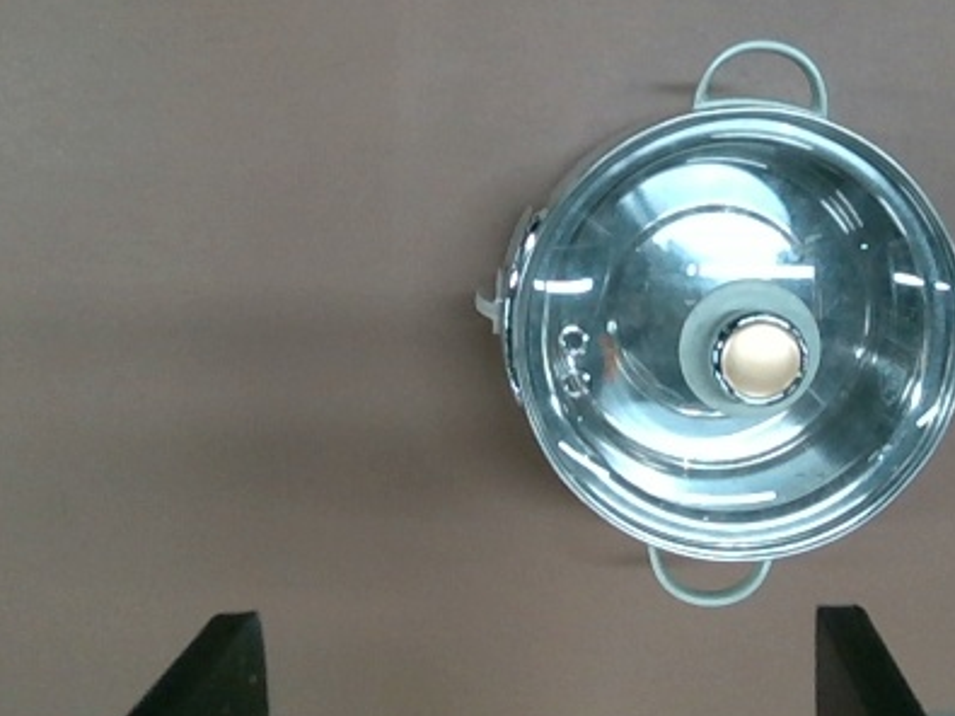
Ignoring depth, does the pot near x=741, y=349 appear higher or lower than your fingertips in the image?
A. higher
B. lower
A
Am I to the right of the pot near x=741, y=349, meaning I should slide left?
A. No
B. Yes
A
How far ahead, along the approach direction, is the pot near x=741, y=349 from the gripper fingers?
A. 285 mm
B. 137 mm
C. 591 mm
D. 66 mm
A
